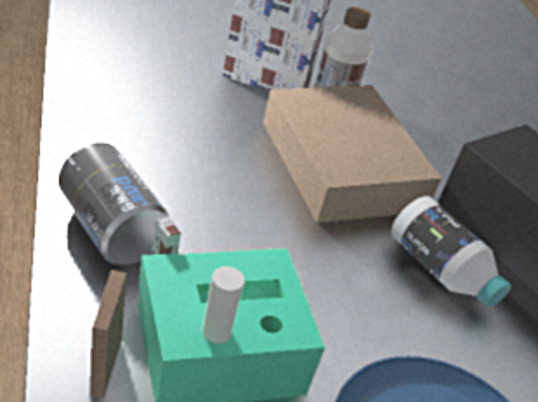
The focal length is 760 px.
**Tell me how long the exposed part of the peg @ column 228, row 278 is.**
roughly 6 cm

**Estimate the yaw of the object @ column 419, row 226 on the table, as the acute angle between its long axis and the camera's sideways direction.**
roughly 54 degrees

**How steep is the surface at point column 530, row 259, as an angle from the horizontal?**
roughly 90 degrees

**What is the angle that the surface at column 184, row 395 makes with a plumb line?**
roughly 0 degrees

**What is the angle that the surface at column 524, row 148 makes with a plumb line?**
roughly 90 degrees

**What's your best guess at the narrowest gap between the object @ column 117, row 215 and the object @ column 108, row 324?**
roughly 8 cm

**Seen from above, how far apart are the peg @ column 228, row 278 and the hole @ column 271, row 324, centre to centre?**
roughly 5 cm

